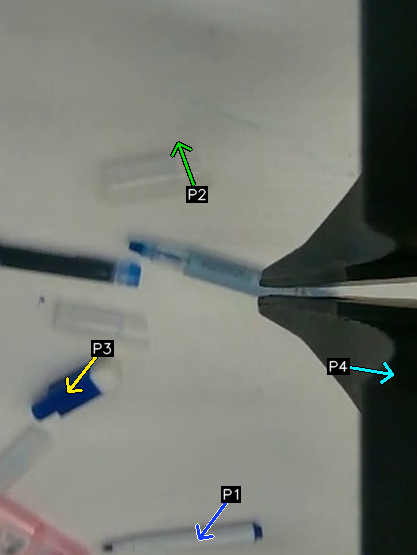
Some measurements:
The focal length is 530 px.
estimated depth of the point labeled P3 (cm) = 23.4
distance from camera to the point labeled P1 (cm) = 28.5
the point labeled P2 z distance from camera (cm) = 21.0
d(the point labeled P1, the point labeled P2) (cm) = 21.1
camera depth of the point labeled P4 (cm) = 3.6
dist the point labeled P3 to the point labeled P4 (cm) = 21.7
